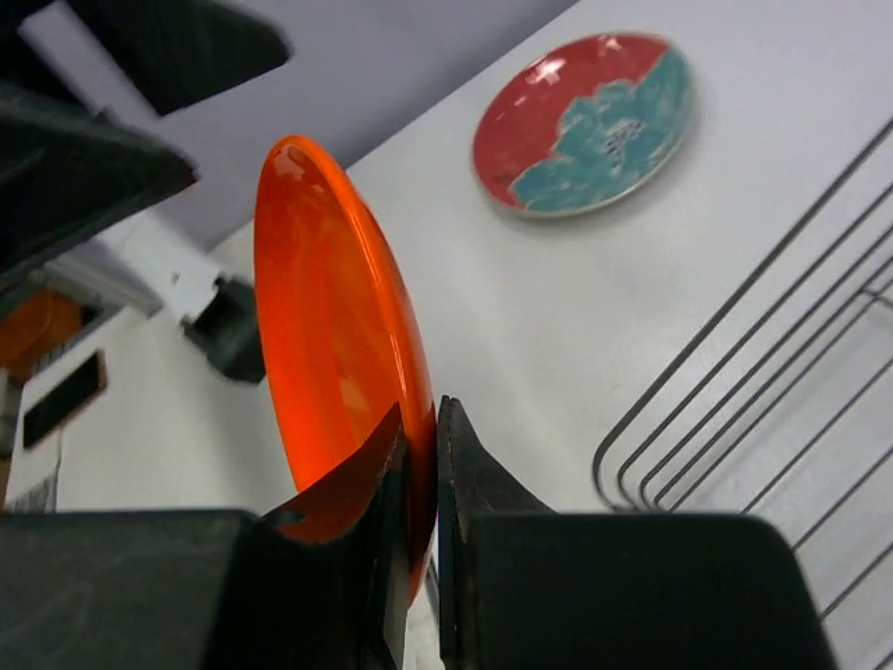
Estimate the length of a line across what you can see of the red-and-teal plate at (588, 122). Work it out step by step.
Actual size: about 20.6 cm
Edges: (478, 178), (689, 72)
Size in pixels = sqrt((689 - 478)^2 + (178 - 72)^2) = 236 px
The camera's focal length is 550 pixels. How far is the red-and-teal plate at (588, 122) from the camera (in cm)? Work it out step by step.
Distance = focal length * actual size / size in pixels = 550 * 20.6 / 236 = 48.0 cm
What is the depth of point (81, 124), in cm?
14.5
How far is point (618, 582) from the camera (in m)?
0.032
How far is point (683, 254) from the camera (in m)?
0.432
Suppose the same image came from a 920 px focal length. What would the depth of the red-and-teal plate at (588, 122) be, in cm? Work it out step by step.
Distance = focal length * actual size / size in pixels = 920 * 20.6 / 236 = 80.3 cm
